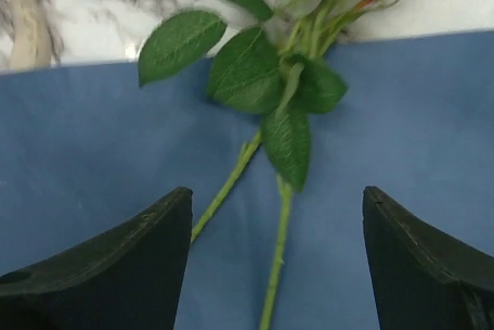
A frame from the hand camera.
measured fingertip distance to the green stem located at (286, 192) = 10 centimetres.
